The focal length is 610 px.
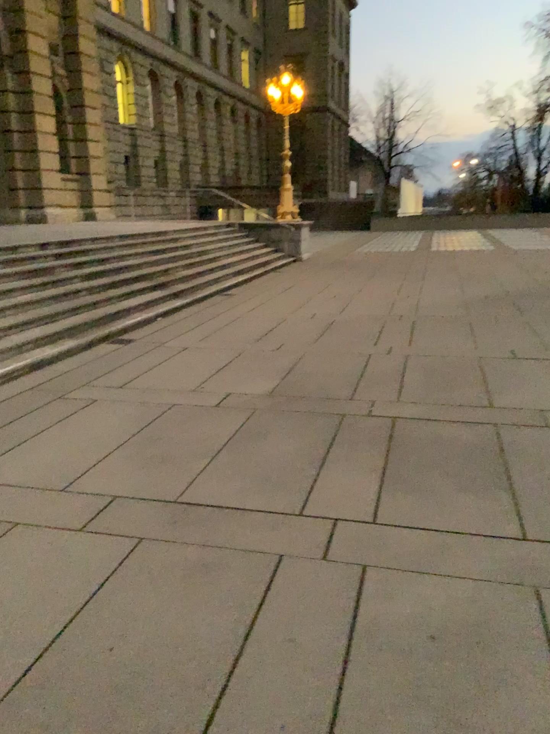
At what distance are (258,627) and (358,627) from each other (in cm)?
40

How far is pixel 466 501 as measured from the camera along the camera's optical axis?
342 cm

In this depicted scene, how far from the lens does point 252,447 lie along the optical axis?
169 inches

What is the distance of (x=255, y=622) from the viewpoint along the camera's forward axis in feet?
8.14

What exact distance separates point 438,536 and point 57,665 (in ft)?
6.03

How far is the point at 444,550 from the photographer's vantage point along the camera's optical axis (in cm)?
294

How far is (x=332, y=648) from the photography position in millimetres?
2314

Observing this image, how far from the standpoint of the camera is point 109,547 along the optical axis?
9.96 feet

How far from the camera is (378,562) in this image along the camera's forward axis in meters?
2.88

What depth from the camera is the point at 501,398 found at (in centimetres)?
499

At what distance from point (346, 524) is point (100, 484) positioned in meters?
1.55

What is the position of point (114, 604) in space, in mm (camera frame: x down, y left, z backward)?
(1051, 681, -2604)

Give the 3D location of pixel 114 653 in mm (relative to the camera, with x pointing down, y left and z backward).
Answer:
(1119, 605, -2314)

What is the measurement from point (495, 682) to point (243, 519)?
1536 mm

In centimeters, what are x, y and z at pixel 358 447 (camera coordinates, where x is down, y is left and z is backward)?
(61, -59, -424)

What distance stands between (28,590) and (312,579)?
127 centimetres

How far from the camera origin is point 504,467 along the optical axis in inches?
151
